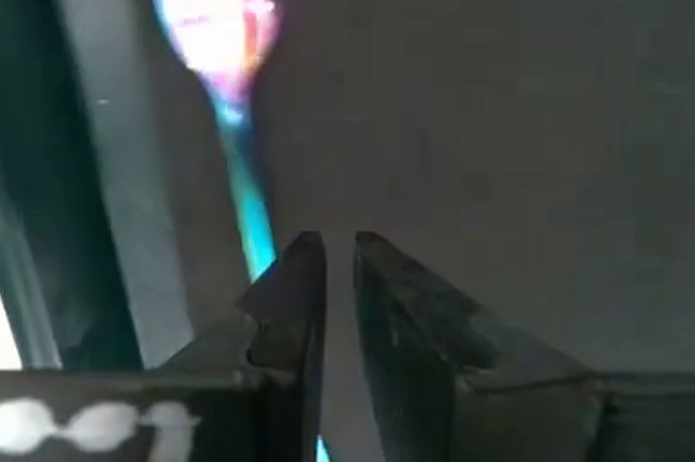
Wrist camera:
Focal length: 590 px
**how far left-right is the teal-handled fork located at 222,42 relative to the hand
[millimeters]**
25 mm left.

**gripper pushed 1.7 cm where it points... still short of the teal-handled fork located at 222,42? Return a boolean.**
True

